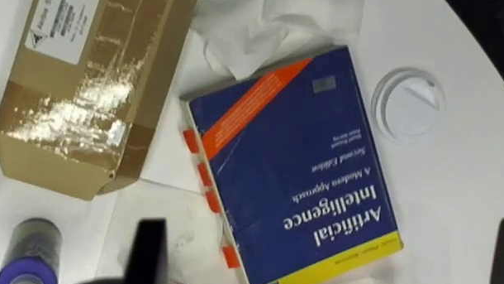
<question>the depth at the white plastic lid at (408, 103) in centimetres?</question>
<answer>69.9</answer>
